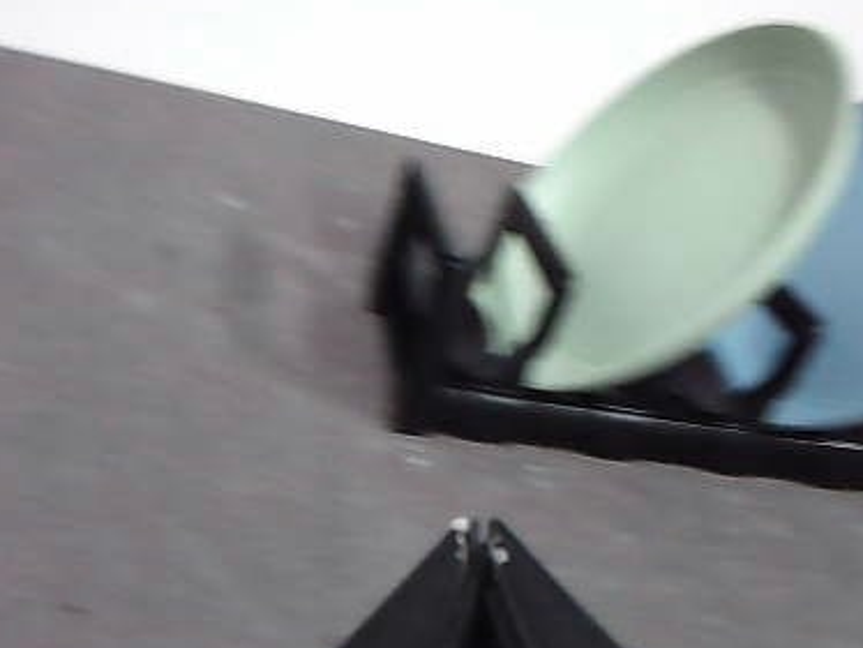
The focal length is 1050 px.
From the jaws, how far left or right is the rack at [679, 413]? A rough figure will do. -> 9 cm right
So how far away from us is the green plate at [688, 192] in this picture? A rough figure will do. -> about 48 cm
Sideways adjustment for the green plate at [688, 192]? A rough figure will do. -> 10 cm right
Along the gripper's pointing direction, how far is the fingertip plane from the rack at [679, 413]? A rough figure will do. -> about 31 cm
